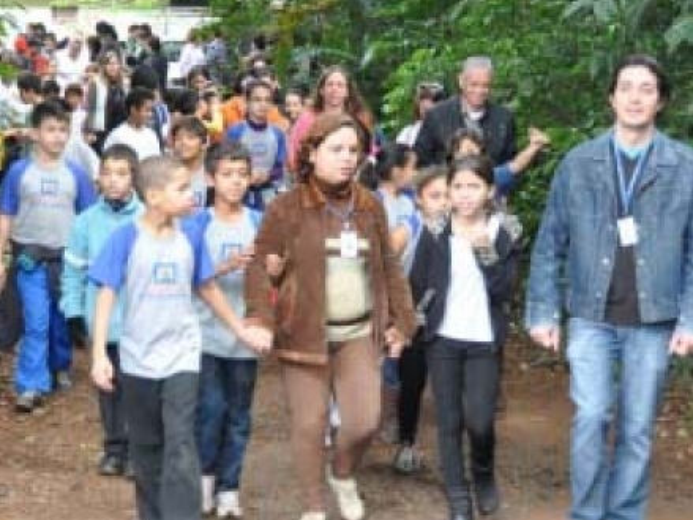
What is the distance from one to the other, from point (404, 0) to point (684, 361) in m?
5.51

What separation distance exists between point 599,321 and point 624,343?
5.4 inches

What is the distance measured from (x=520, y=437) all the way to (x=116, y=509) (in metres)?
2.46

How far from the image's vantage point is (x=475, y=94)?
9.38 meters

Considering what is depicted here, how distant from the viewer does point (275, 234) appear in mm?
6700

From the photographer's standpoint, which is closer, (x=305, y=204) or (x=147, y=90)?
(x=305, y=204)

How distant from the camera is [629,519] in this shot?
646 cm

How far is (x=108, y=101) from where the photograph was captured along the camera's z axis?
54.0ft

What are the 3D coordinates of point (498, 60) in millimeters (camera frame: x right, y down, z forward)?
(935, -1229, 10129)

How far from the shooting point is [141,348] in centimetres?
637

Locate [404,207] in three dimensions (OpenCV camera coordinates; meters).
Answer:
(0.31, -0.27, 8.63)

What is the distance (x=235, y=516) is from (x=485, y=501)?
3.57 ft

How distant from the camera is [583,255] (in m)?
6.38

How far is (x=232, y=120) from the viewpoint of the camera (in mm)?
14661

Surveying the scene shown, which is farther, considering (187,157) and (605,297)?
(187,157)

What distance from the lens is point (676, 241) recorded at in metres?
6.26

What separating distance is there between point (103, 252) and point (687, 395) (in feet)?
14.0

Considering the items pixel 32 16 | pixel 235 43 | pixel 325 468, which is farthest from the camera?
pixel 32 16

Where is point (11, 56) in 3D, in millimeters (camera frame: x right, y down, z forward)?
(-4354, -2650, 21089)

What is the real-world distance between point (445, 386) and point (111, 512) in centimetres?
160

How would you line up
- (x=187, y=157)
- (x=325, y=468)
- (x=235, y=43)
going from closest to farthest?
(x=325, y=468)
(x=187, y=157)
(x=235, y=43)

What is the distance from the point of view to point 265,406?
947cm

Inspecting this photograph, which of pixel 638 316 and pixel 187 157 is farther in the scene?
pixel 187 157
